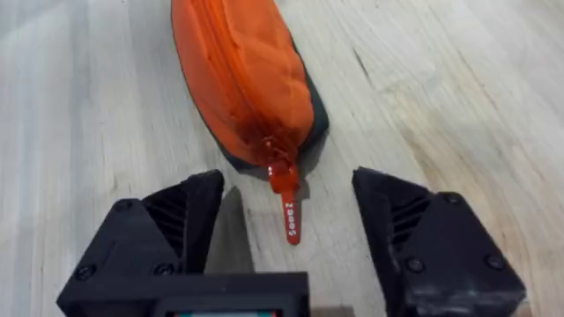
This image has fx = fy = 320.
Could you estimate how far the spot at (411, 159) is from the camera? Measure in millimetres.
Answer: 209 millimetres
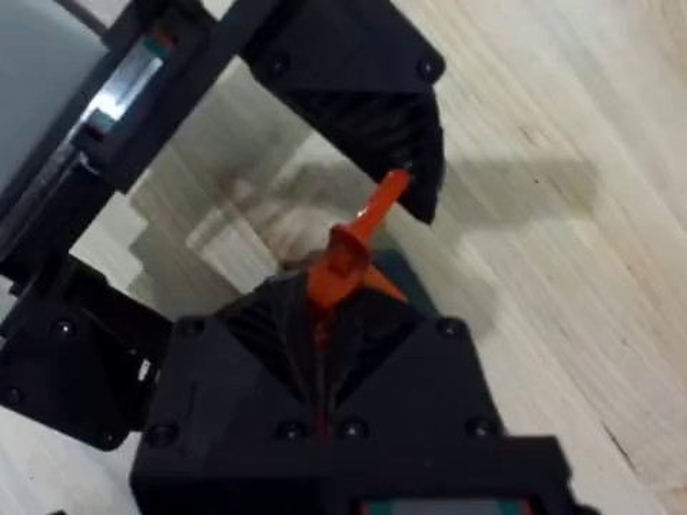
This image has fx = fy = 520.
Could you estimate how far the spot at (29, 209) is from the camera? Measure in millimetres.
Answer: 134 millimetres
